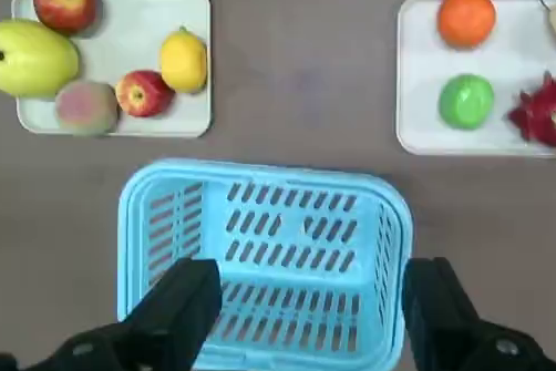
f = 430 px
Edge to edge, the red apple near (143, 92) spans 6.8 cm.
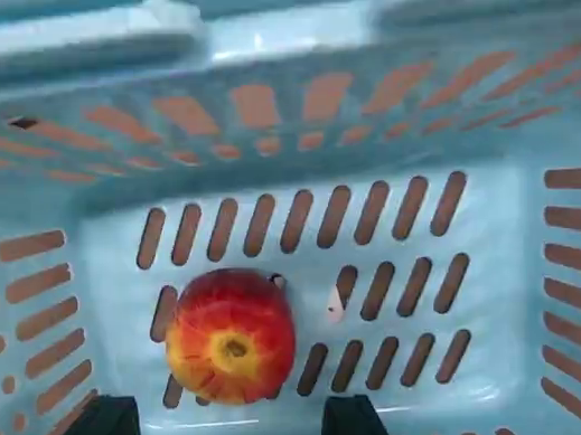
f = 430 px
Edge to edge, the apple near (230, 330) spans 6.4 cm.
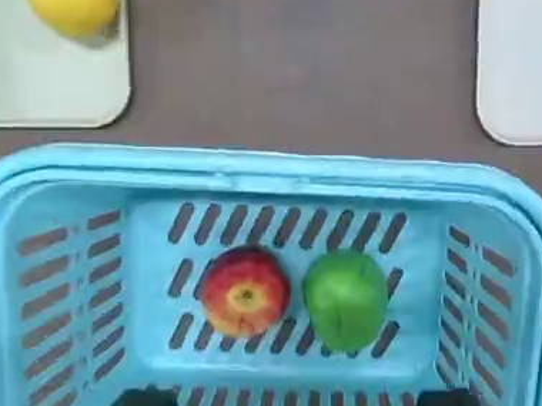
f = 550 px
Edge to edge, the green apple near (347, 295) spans 6.0 cm.
